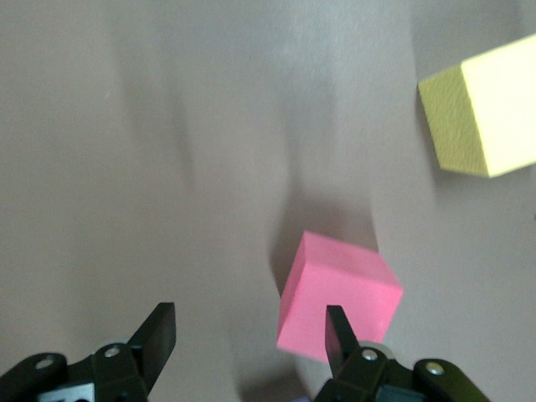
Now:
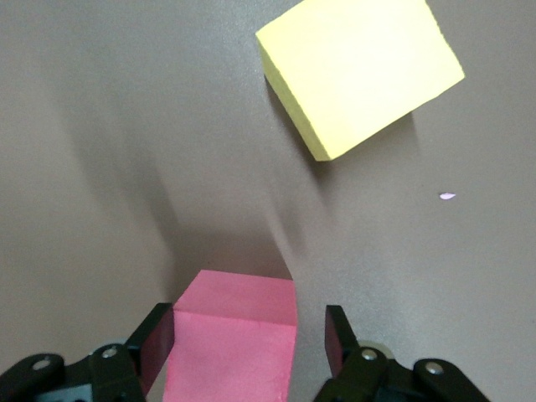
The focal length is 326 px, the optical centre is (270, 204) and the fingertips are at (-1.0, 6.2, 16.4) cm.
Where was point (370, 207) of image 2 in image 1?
[472, 214]
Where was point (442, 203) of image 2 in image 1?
[535, 226]
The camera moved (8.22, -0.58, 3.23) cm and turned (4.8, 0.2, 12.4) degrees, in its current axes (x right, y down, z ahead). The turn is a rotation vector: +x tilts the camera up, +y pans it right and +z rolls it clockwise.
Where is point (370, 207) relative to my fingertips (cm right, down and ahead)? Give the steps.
In image 1: (472, 214)
Lens distortion: small
Without the rotation = (472, 214) rotated by (-4.8, -0.2, -12.4) degrees = (471, 198)
Shift in x = 471 − 370 = 101 px
Pixels from centre = 471 − 270 = 201 px
Depth = (focal length × move right − pixels from centre × move ahead) / shift = (326 × 8.22 − 201 × 3.23) / 101 = (2679.72 − 649.23) / 101 = 2030.49 / 101 = 20.1 cm
Right of the camera = (x − centre x) × depth / focal length = (370 − 270) × 20.1 / 326 = 6.2 cm
Down from the camera = (y − centre y) × depth / focal length = (207 − 204) × 20.1 / 326 = 0.2 cm
From the fingertips = (right, down, depth) − fingertips = (6.2, 0.2, 20.1) − (-1.0, 6.2, 16.4) = (7.2, -6.0, 3.7) cm
If I closed now, would that point be between the fingertips? no
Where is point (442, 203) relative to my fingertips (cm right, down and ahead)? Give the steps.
In image 1: (535, 226)
Lens distortion: small
Without the rotation = (535, 226) rotated by (-4.8, -0.2, -12.4) degrees = (535, 196)
Shift in x = 535 − 442 = 93 px
Pixels from centre = 535 − 270 = 265 px
Depth = (focal length × move right − pixels from centre × move ahead) / shift = (326 × 8.22 − 265 × 3.23) / 93 = (2679.72 − 855.95) / 93 = 1823.77 / 93 = 19.6 cm
Right of the camera = (x − centre x) × depth / focal length = (442 − 270) × 19.6 / 326 = 10.3 cm
Down from the camera = (y − centre y) × depth / focal length = (203 − 204) × 19.6 / 326 = -0.1 cm
From the fingertips = (right, down, depth) − fingertips = (10.3, -0.1, 19.6) − (-1.0, 6.2, 16.4) = (11.3, -6.3, 3.2) cm
If I closed now, would that point be between the fingertips? no
